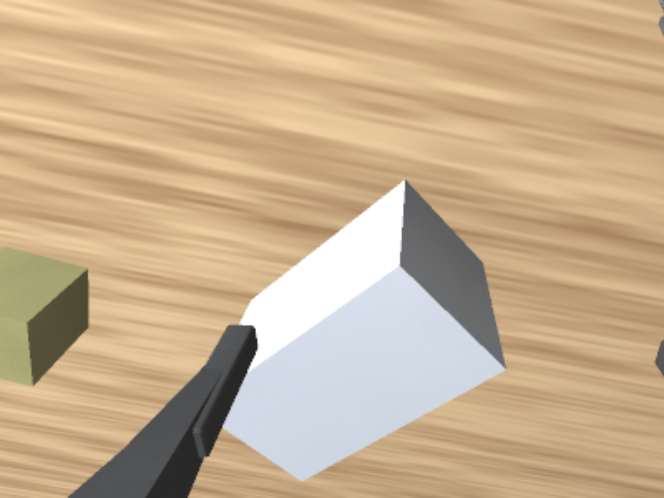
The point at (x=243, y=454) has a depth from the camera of 22.2cm.
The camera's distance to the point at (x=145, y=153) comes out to 14.8cm.
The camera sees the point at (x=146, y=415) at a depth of 21.7cm.
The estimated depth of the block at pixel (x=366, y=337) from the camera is 11.1cm.
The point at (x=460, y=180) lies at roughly 13.4cm from the camera.
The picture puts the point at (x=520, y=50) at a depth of 11.1cm.
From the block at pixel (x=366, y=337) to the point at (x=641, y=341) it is 11.2cm.
